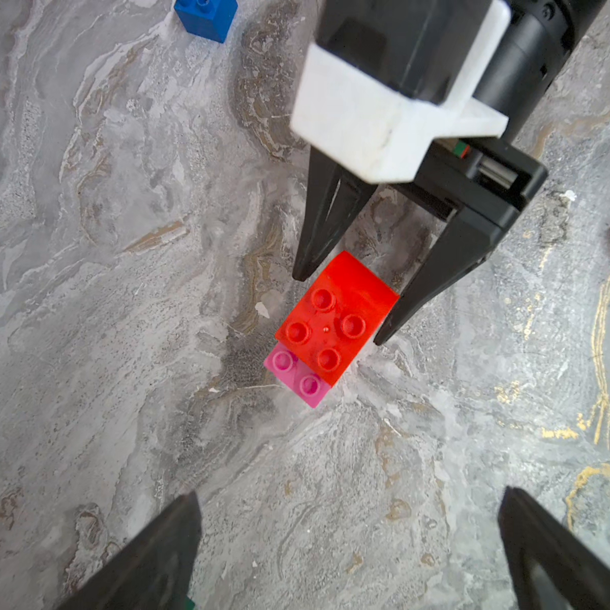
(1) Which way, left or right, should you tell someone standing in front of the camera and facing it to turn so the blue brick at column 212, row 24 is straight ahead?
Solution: Right.
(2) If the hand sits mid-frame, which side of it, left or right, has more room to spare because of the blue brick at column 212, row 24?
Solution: Right.
